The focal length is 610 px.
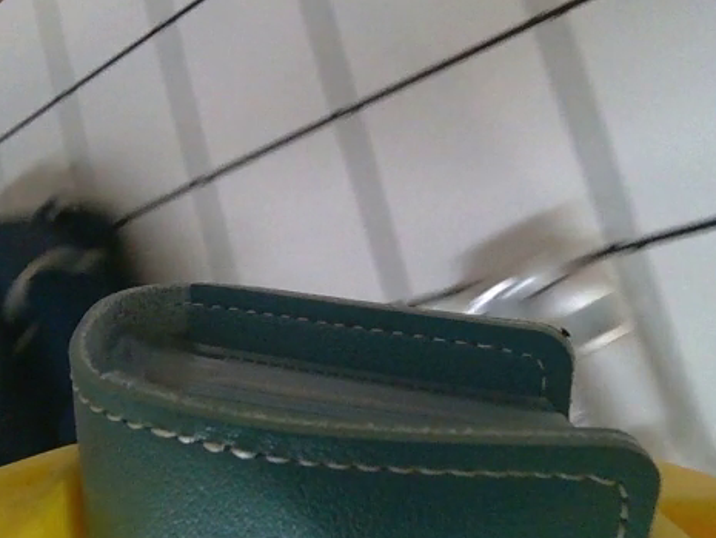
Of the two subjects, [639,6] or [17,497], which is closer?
[17,497]

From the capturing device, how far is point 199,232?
348 millimetres

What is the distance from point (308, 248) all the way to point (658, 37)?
17.8 centimetres

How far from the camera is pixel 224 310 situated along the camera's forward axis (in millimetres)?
82

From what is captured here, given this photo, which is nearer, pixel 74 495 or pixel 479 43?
pixel 74 495

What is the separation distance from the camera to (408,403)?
0.252 feet

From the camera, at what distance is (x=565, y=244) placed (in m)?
0.255

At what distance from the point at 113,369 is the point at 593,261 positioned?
21.8cm

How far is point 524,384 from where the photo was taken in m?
0.083

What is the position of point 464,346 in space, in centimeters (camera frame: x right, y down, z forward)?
(1.4, 1.0, 8.1)

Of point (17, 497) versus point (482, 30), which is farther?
point (482, 30)

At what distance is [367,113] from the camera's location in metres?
0.295

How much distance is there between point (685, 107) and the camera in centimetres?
23.4

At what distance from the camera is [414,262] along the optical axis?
288 mm

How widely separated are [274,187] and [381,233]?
2.65 inches

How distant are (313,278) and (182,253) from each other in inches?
3.64

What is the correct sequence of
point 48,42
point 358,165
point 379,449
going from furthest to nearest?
point 48,42 > point 358,165 > point 379,449

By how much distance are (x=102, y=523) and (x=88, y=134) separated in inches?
14.67

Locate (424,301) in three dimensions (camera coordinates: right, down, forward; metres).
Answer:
(0.030, 0.015, 0.287)

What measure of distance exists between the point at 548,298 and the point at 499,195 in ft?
0.167

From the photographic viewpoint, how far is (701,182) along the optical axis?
0.234 metres

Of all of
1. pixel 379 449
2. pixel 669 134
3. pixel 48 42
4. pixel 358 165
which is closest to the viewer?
pixel 379 449

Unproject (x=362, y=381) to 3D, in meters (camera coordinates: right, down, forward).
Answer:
(0.000, 0.015, 0.081)
